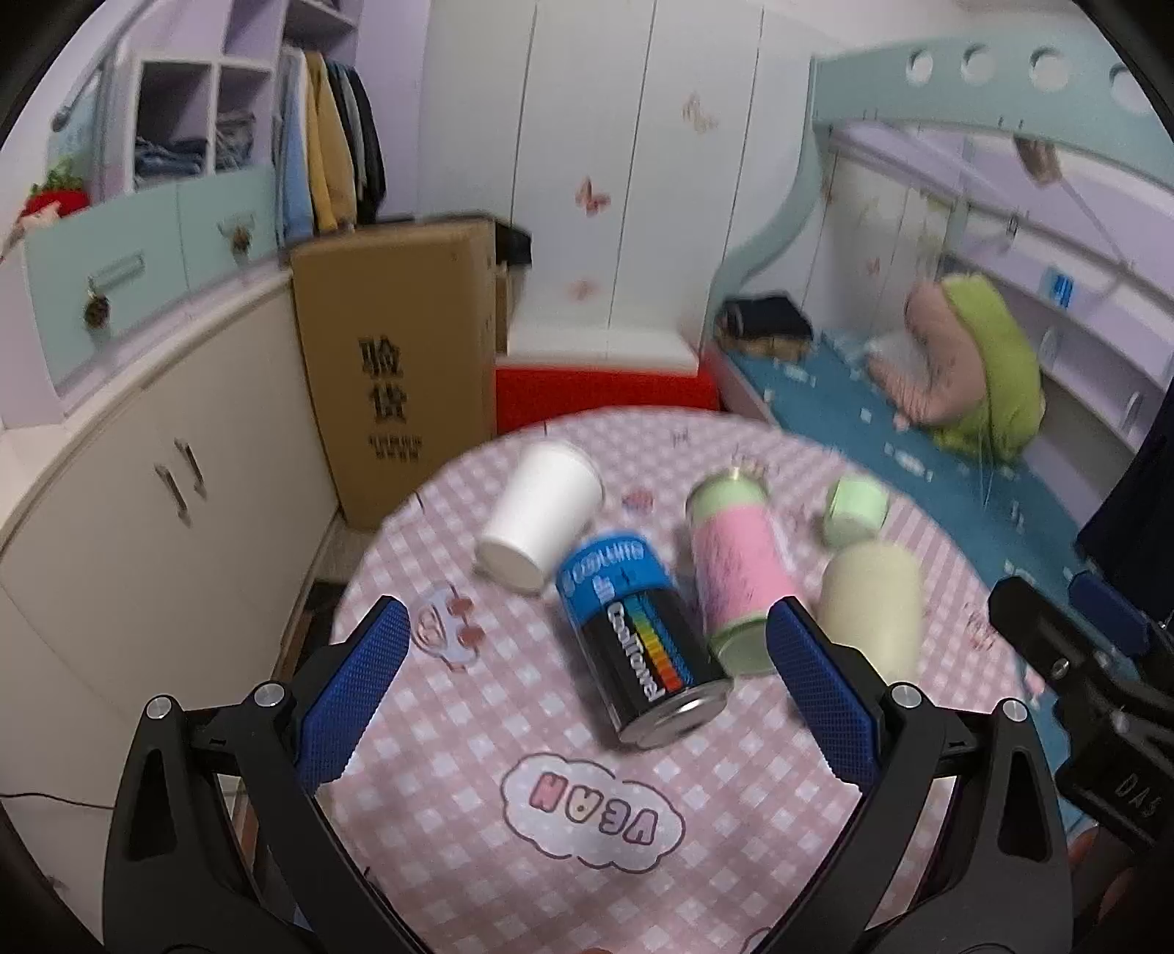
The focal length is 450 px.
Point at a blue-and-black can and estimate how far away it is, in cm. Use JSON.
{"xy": [662, 684], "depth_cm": 18.7}
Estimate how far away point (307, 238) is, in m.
0.84
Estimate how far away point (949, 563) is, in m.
0.34
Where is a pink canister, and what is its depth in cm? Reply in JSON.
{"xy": [743, 577], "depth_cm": 24.3}
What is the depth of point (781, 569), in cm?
24.3
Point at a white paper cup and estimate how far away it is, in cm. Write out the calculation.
Location: (552, 494)
Opposite edges: (505, 585), (578, 449)
Size in pixels = sqrt((578 - 505)**2 + (585 - 449)**2) = 154 px
True size ~ 10.7 cm
Distance from the camera = focal length * true size / size in pixels = 450 * 10.7 / 154 = 31.3 cm
